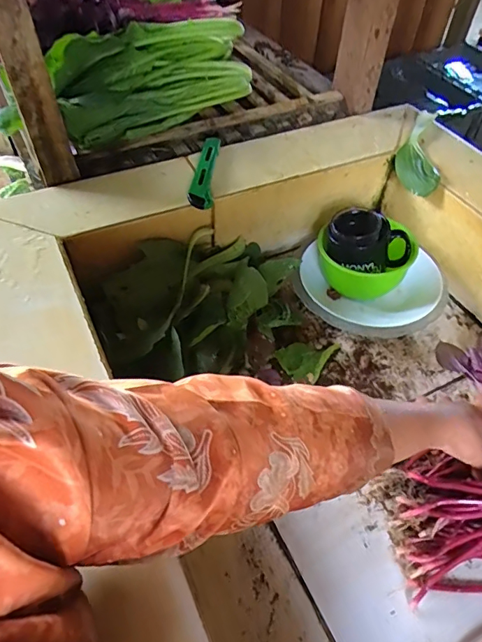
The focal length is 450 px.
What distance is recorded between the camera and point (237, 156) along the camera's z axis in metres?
0.647

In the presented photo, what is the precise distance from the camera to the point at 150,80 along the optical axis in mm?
676

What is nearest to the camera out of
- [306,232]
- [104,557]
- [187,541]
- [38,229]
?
[104,557]

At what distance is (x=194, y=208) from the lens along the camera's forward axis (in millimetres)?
595

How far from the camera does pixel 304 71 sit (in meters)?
0.829

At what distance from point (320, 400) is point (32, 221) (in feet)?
1.359

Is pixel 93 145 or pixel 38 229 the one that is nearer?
pixel 38 229

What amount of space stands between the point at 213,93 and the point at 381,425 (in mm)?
572

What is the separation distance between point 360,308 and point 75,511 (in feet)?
1.739

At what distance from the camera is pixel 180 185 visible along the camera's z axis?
58.7cm

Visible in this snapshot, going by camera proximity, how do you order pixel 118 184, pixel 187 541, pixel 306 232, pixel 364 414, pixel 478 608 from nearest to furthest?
1. pixel 187 541
2. pixel 364 414
3. pixel 478 608
4. pixel 118 184
5. pixel 306 232

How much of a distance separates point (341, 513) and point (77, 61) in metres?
0.662

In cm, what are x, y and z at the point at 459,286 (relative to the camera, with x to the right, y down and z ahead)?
(32.4, -5.1, 67.2)

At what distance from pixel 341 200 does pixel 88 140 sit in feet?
1.250

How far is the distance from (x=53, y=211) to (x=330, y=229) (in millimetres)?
360

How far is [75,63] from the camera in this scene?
0.612m

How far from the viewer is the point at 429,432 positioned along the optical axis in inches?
16.66

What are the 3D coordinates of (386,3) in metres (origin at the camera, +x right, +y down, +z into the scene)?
(0.197, -0.430, 0.614)

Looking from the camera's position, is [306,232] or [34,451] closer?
[34,451]

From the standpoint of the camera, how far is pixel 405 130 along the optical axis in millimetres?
705

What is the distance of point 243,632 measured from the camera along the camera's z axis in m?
0.425

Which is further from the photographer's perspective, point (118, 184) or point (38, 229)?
point (118, 184)

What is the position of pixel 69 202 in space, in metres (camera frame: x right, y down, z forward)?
(-0.216, -0.150, 0.570)
